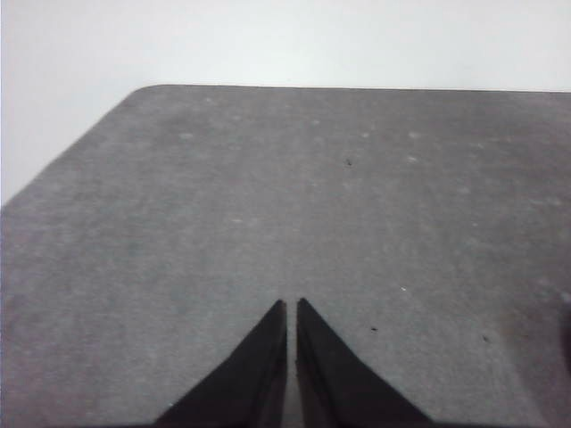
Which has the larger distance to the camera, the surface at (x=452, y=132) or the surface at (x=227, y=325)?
the surface at (x=452, y=132)
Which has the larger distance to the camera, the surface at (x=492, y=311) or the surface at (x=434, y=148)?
the surface at (x=434, y=148)
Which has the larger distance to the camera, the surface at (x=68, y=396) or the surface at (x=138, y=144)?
the surface at (x=138, y=144)
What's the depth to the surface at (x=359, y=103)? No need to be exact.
around 65 cm
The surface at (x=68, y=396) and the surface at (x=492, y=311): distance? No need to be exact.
around 28 cm
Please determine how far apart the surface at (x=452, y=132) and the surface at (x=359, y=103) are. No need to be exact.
around 16 cm
